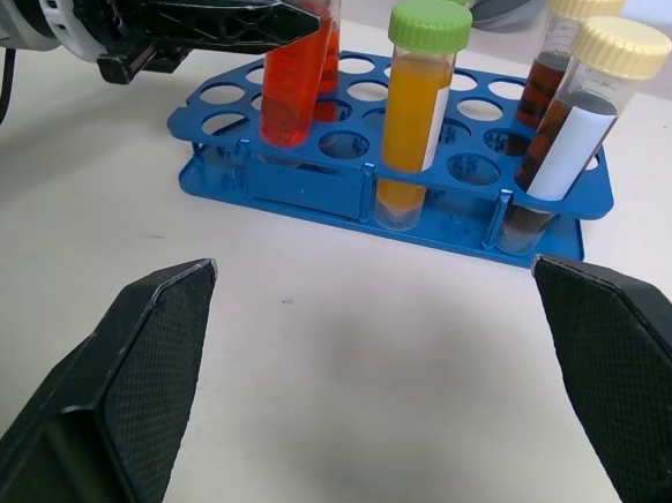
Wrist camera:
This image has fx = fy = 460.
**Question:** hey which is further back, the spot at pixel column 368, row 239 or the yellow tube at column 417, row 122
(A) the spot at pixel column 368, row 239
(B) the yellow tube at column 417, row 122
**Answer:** (A) the spot at pixel column 368, row 239

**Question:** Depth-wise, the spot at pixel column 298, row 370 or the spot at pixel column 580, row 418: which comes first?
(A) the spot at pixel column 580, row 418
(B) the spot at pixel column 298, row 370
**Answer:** (A) the spot at pixel column 580, row 418

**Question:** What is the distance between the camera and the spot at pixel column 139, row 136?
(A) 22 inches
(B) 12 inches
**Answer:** (B) 12 inches

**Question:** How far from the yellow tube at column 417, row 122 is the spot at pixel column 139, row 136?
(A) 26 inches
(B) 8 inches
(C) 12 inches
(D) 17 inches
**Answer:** (B) 8 inches

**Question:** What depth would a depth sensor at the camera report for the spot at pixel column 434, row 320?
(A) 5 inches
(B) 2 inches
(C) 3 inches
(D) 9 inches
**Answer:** (D) 9 inches

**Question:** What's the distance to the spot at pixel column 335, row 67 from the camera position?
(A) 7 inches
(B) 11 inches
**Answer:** (B) 11 inches

